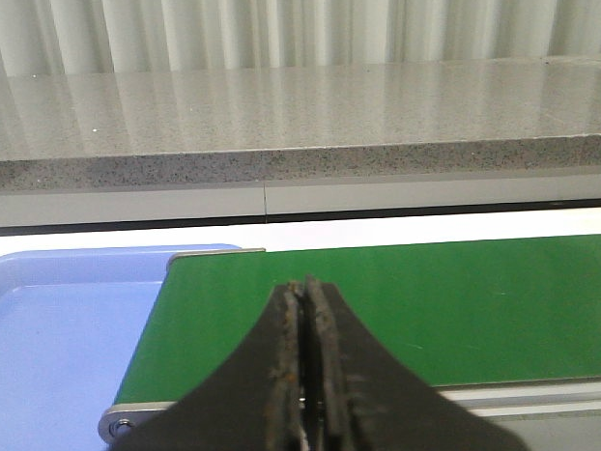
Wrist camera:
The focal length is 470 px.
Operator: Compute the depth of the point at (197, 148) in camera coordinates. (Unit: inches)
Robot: about 21.8 inches
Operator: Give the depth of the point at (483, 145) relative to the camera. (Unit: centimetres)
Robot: about 53.9 centimetres
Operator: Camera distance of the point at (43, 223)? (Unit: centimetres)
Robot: about 58.0 centimetres
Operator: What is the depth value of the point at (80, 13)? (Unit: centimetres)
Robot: about 99.2 centimetres
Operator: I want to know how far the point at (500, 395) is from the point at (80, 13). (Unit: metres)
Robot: about 1.077 metres
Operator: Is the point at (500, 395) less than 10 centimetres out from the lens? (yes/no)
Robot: no
